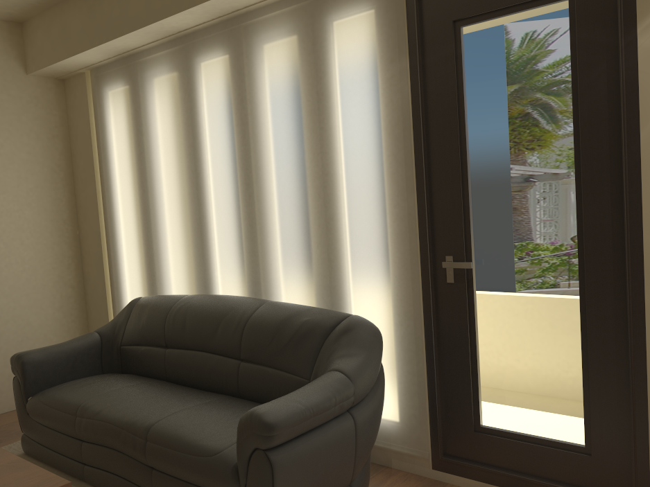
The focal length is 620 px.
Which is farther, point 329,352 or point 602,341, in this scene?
point 329,352

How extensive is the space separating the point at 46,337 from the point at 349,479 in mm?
3228

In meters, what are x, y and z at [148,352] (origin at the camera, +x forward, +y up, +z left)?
(3.85, -0.68, 1.10)

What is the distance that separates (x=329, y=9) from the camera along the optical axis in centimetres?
324

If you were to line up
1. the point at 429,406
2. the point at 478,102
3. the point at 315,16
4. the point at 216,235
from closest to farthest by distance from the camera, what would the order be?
the point at 478,102 < the point at 429,406 < the point at 315,16 < the point at 216,235

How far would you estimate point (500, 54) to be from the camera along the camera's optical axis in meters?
2.75

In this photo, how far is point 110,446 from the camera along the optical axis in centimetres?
311

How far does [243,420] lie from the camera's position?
2.43 metres

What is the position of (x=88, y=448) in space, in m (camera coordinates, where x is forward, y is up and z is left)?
(3.27, -1.09, 1.26)

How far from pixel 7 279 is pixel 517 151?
12.9 feet

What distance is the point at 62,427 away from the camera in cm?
338

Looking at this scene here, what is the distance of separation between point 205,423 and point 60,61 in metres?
3.07

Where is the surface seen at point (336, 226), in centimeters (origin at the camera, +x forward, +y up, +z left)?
(335, 9, -6)

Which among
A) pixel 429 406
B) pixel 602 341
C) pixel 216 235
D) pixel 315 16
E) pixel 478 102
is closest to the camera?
pixel 602 341

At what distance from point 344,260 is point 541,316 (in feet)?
3.52

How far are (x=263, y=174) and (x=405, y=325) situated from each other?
1.27m

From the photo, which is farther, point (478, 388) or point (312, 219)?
point (312, 219)

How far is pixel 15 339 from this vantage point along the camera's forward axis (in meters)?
4.77

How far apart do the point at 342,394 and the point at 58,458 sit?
189 cm

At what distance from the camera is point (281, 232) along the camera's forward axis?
11.9 ft

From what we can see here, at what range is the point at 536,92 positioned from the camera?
8.75 ft

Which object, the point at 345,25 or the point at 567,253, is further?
the point at 345,25

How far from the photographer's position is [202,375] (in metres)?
3.50
